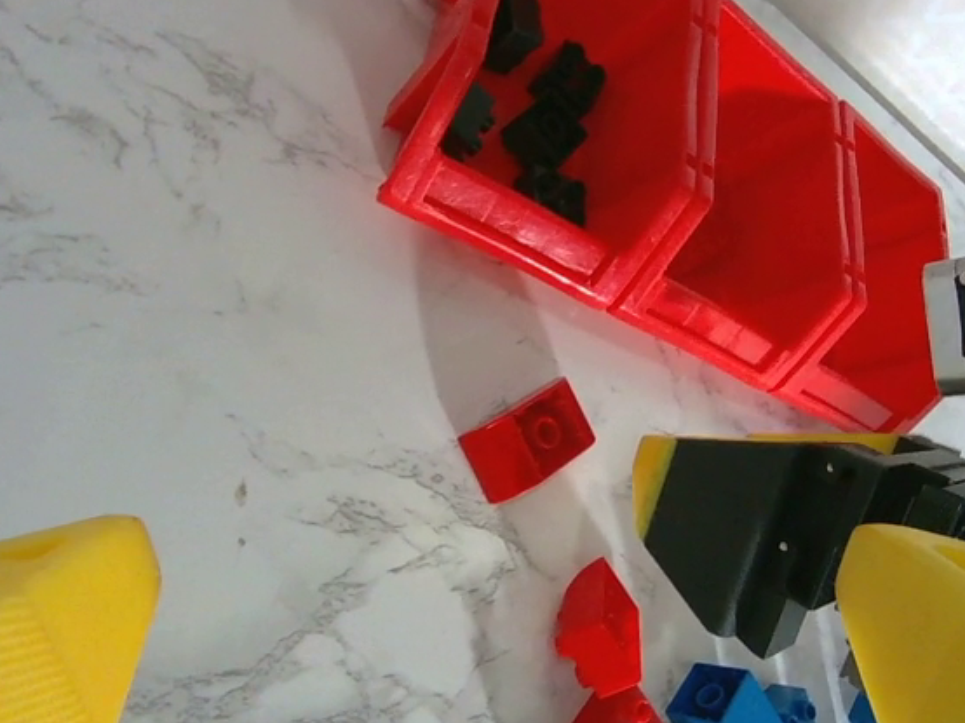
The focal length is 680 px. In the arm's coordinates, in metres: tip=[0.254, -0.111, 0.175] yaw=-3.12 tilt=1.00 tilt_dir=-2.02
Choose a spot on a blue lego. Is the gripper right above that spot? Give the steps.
Blue lego: pixel (720, 711)
Spot straight below the gripper: (206, 564)
Offset right in the picture ≈ 0.219 m
Offset up in the picture ≈ -0.057 m
Picture right, in the arm's axes = (cos(yaw), sin(yaw)) = (cos(-3.12), sin(-3.12)) = (-1.000, -0.022)
Picture up, in the arm's axes = (-sin(yaw), cos(yaw)) = (0.022, -1.000)
Move = offset right × picture right + offset up × picture up = 0.219 × (-1.000, -0.022) + (-0.057) × (0.022, -1.000) = (-0.220, 0.052) m
Target = tip + move = (0.254, -0.111) + (-0.220, 0.052) = (0.034, -0.059) m
Length of the move = √((-0.220)² + 0.052²) = 0.226 m
Lined up (within 0.02 m)? 0.226 ≥ 0.02, so no
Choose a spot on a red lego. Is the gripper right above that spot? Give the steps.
Red lego: pixel (521, 446)
Spot straight below the gripper: (206, 564)
Offset right in the picture ≈ 0.111 m
Offset up in the picture ≈ 0.049 m
Picture right, in the arm's axes = (cos(yaw), sin(yaw)) = (cos(-3.12), sin(-3.12)) = (-1.000, -0.022)
Picture up, in the arm's axes = (-sin(yaw), cos(yaw)) = (0.022, -1.000)
Move = offset right × picture right + offset up × picture up = 0.111 × (-1.000, -0.022) + 0.049 × (0.022, -1.000) = (-0.110, -0.051) m
Target = tip + move = (0.254, -0.111) + (-0.110, -0.051) = (0.144, -0.162) m
Length of the move = √((-0.110)² + (-0.051)²) = 0.121 m
Lined up (within 0.02 m)? 0.121 ≥ 0.02, so no
